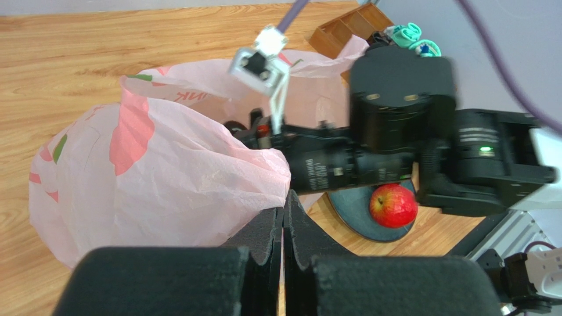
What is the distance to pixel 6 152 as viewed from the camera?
0.38 m

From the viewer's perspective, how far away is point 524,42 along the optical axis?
2.099ft

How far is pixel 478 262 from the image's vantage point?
0.59 metres

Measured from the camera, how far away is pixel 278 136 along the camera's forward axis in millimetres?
219

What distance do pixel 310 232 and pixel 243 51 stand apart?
166 mm

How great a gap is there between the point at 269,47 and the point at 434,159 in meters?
0.15

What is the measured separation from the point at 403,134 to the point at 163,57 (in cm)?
49.1

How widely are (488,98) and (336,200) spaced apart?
1.760ft

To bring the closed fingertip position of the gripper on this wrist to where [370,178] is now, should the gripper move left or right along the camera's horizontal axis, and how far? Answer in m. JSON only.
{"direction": "right", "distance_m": 0.070}

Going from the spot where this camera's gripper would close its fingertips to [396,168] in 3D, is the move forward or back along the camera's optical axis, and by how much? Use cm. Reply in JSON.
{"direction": "forward", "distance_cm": 7.6}

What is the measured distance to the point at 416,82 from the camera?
0.554ft

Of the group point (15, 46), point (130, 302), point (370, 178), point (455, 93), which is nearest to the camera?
point (130, 302)

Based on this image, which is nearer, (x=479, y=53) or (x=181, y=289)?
(x=181, y=289)

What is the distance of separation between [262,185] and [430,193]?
0.477 feet

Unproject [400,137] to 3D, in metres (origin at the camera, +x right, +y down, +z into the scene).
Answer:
(0.077, -0.015, 0.189)

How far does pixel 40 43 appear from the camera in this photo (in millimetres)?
455

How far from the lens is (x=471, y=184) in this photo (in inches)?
8.10

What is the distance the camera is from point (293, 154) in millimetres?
227

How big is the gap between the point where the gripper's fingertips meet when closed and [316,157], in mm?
84

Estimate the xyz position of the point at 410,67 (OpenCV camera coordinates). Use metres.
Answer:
(0.078, -0.058, 0.176)

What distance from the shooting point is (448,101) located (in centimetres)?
16.5

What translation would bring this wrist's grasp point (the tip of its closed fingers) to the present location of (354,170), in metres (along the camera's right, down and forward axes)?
(0.056, -0.011, 0.076)

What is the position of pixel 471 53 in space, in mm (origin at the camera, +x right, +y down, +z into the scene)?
(480, -276, 725)

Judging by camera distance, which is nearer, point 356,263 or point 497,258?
point 356,263

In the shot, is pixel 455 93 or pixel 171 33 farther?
pixel 171 33

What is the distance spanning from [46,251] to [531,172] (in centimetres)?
50.2

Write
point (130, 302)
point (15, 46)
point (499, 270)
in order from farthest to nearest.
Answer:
1. point (499, 270)
2. point (15, 46)
3. point (130, 302)
